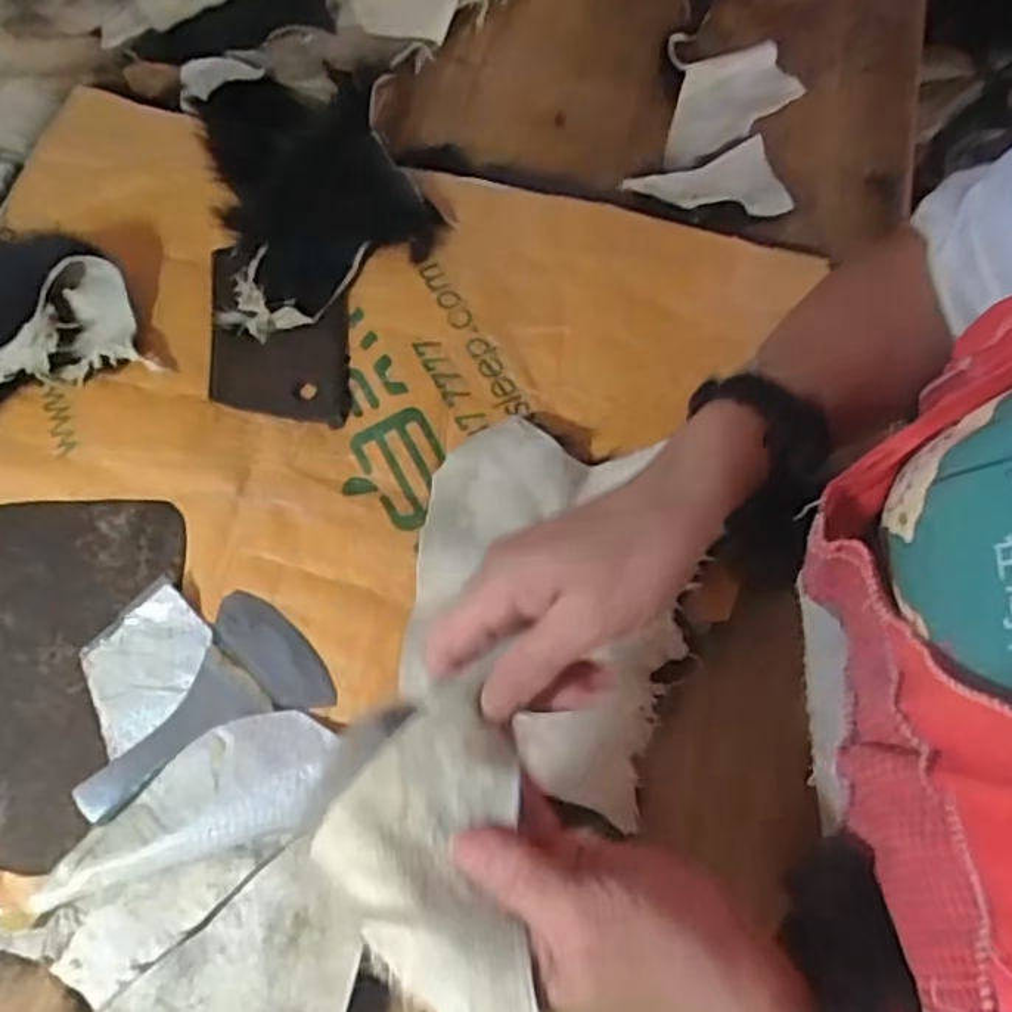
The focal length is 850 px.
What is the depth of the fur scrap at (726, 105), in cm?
68.7
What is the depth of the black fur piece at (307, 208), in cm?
63.5
